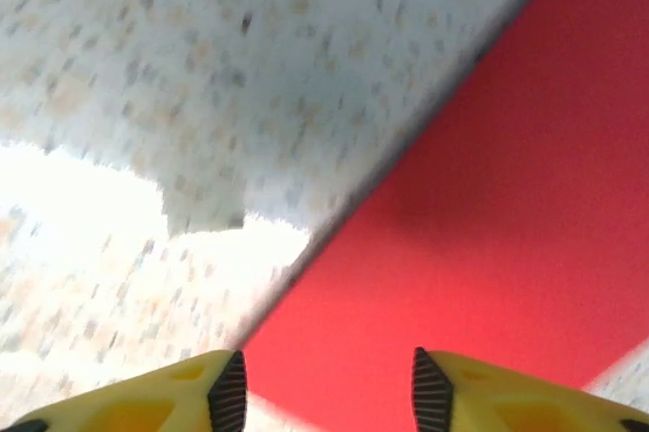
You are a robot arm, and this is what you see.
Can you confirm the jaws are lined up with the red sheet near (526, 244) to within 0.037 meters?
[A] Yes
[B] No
[B]
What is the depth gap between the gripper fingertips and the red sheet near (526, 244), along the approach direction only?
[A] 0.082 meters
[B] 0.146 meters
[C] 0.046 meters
[C]
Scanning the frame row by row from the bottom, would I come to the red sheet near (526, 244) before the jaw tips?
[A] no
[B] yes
[A]
